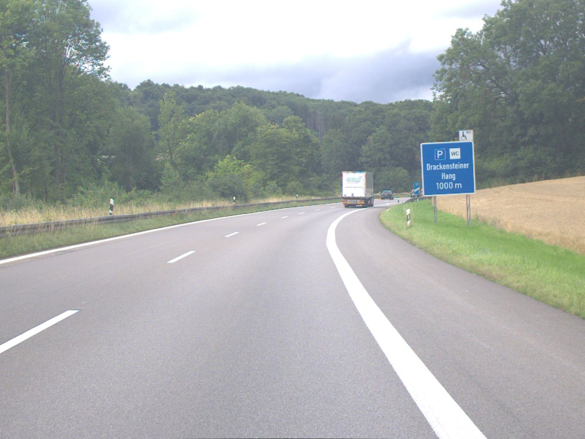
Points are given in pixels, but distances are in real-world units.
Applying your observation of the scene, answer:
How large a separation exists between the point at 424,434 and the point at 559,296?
11080mm

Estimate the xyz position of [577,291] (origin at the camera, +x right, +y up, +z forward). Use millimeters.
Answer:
(4291, -1083, 18941)

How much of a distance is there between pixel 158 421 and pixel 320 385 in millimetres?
2046

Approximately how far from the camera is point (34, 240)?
3337cm

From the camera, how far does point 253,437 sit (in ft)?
26.3

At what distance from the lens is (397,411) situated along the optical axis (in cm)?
899

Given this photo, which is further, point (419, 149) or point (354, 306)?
point (419, 149)

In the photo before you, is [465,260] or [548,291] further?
[465,260]

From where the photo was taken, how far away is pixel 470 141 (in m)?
71.4

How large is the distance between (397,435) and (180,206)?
208 feet

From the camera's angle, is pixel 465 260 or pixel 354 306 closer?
pixel 354 306

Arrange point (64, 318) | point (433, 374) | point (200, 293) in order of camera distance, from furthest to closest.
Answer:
point (200, 293) → point (64, 318) → point (433, 374)

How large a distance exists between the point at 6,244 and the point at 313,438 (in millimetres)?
23392

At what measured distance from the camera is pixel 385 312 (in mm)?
16802

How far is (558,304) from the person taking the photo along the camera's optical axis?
1793cm

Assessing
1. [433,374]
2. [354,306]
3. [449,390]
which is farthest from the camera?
[354,306]

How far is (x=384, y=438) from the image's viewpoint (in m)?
8.12

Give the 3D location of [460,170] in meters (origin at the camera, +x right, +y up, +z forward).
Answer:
(9.54, 2.77, 71.39)

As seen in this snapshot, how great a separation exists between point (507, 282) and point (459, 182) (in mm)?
49524

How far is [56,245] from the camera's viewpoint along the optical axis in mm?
35003

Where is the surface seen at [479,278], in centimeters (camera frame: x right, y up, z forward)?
(353, -109, 2365)

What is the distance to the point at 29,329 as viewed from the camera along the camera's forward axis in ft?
47.0

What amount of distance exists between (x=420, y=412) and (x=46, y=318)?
7.64 meters
